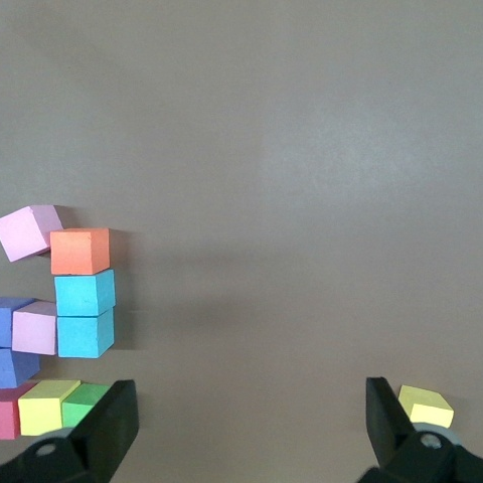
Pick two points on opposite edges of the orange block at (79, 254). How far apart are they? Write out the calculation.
Real size ≈ 6.5 cm
Edges: (79, 228), (79, 274)
Size in the image = 274 − 228 = 46 px
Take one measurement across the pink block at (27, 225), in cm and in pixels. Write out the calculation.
Real size ≈ 6.4 cm
Edges: (21, 209), (38, 252)
Size in the image = √((38 − 21)² + (252 − 209)²) = 46 px
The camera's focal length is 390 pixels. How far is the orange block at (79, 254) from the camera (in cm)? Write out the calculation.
Depth = focal length × real size ÷ size in the image = 390 × 6.5 ÷ 46 = 55.1 cm
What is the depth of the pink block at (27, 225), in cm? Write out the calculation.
Depth = focal length × real size ÷ size in the image = 390 × 6.4 ÷ 46 = 54.3 cm
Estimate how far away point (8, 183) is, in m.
0.60
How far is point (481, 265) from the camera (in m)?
0.61
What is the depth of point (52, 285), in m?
0.62
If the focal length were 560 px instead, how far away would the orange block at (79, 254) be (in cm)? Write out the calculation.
Depth = focal length × real size ÷ size in the image = 560 × 6.5 ÷ 46 = 79.1 cm
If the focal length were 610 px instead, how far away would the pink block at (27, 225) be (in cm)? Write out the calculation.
Depth = focal length × real size ÷ size in the image = 610 × 6.4 ÷ 46 = 84.9 cm
